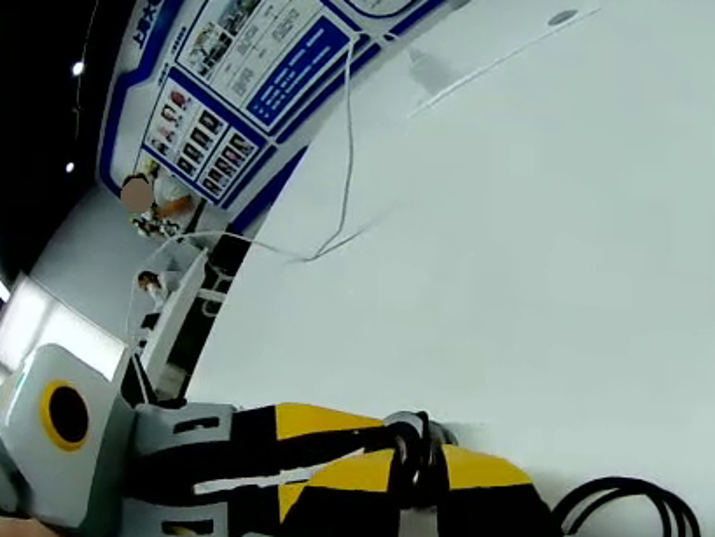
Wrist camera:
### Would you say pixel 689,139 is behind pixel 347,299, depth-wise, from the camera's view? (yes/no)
no

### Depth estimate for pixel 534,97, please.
24.9cm

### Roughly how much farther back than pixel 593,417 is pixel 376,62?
195.5cm

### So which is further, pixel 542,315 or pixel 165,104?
pixel 165,104

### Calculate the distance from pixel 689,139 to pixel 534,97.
15.4cm

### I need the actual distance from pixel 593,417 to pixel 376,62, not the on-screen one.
237.0cm

